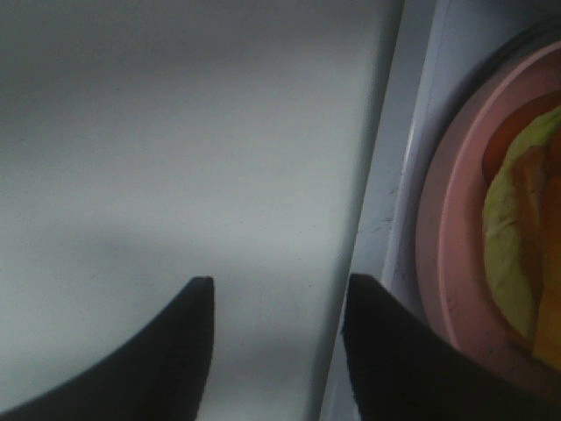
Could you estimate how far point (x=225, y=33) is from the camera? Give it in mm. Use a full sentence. The camera sees point (x=225, y=33) at a depth of 235 millimeters.
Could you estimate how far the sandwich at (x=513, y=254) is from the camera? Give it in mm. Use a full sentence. The camera sees the sandwich at (x=513, y=254) at a depth of 234 millimeters.
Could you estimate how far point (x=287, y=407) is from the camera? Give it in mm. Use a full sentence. The camera sees point (x=287, y=407) at a depth of 270 millimeters.
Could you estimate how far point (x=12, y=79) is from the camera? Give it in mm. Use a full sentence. The camera sees point (x=12, y=79) at a depth of 197 millimeters.
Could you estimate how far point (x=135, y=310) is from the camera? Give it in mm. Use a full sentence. The camera sees point (x=135, y=310) at a depth of 228 millimeters.
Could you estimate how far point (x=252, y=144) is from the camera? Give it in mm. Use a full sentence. The camera sees point (x=252, y=144) at a depth of 246 millimeters.
